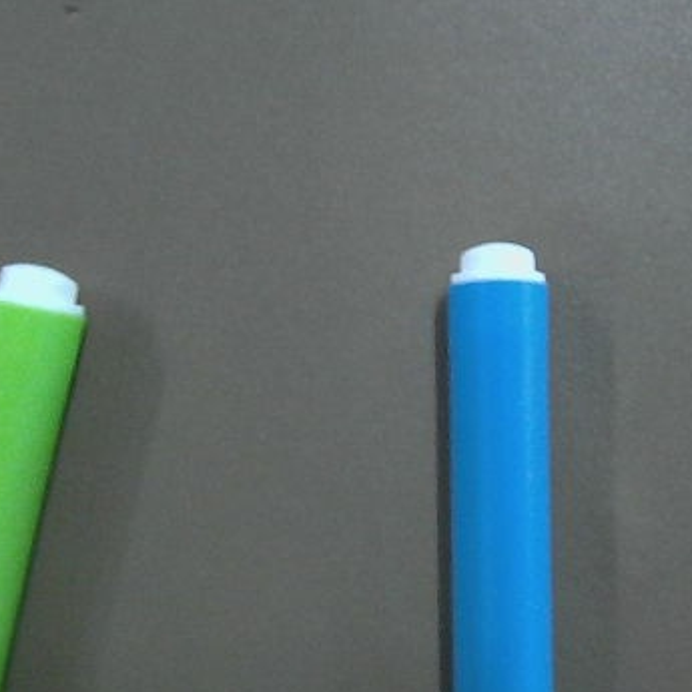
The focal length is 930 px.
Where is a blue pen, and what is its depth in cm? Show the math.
Pixel: (500, 512)
Edges: (451, 529), (547, 528)
Apparent span = √((547 − 451)² + (529 − 528)²) = 96 px
Physical span ≈ 1.5 cm
Distance from the camera = focal length × physical span ÷ apparent span = 930 × 1.5 ÷ 96 = 14.5 cm
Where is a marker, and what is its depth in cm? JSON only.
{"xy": [29, 331], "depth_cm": 14.1}
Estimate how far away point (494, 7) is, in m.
0.16
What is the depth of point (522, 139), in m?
0.16
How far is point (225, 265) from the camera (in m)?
0.16
